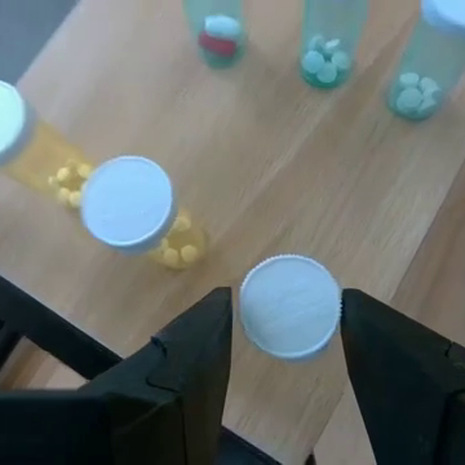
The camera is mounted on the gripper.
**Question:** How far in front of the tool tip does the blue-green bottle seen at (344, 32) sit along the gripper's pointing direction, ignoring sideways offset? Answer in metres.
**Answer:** Looks like 0.086 m.

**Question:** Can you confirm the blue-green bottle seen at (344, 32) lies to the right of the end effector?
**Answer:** Yes

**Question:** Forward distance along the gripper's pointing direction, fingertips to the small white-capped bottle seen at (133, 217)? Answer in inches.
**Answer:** About 0.5 in.

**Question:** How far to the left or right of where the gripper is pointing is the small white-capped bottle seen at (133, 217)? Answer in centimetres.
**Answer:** 4.3 cm to the left, approximately.

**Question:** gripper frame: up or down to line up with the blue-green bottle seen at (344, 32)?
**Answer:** The gripper should go up.

